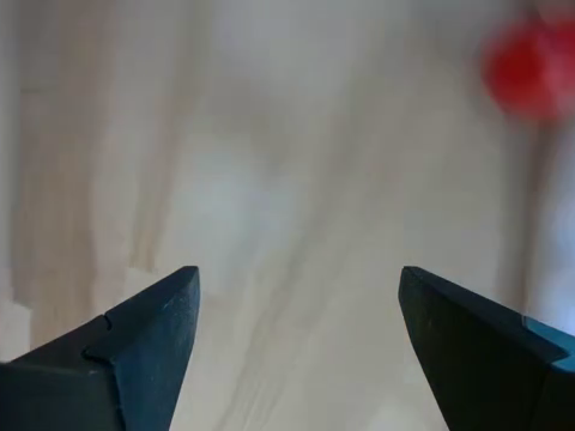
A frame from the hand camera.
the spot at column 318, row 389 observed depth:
18.7 cm
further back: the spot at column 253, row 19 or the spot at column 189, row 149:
the spot at column 189, row 149
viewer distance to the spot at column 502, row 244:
14.5 cm
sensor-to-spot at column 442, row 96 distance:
12.8 cm
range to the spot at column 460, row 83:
12.6 cm
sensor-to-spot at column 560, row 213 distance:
13.2 cm
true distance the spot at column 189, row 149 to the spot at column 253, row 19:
5.1 cm
